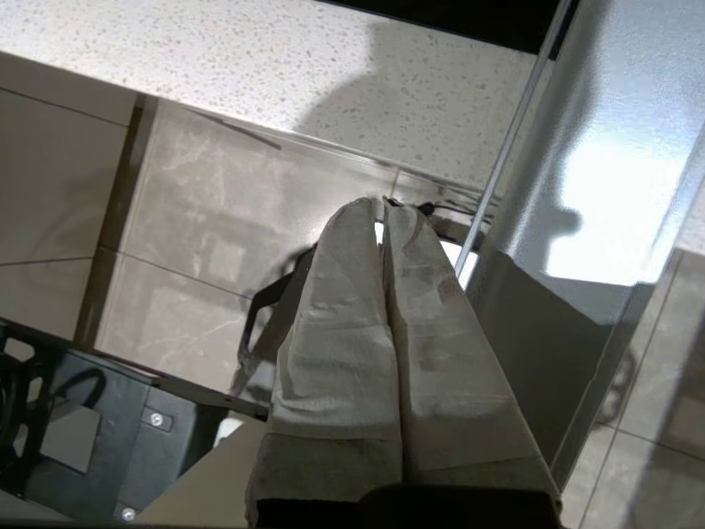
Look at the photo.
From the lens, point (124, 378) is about 18.7 inches away.
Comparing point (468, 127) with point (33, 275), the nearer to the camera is point (468, 127).
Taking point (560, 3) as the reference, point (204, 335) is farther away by 38.3 inches.
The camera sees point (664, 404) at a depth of 45.1 inches.
